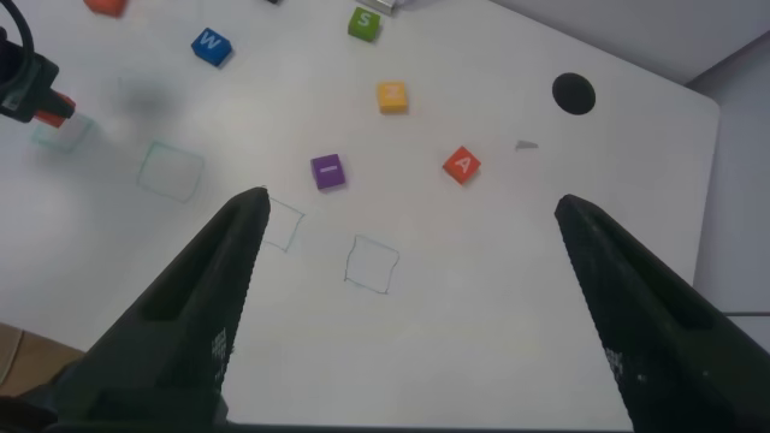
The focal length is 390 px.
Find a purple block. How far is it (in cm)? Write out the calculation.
Position in the image: (327, 166)
Opposite edges: (324, 157), (331, 185)
Size in pixels = √((331 - 324)² + (185 - 157)²) = 29 px
Physical size ≈ 3.1 cm
Depth = focal length · physical size / size in pixels = 390 · 3.1 / 29 = 41.7 cm
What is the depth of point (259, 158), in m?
0.418
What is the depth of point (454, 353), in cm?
40.2
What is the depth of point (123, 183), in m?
0.393
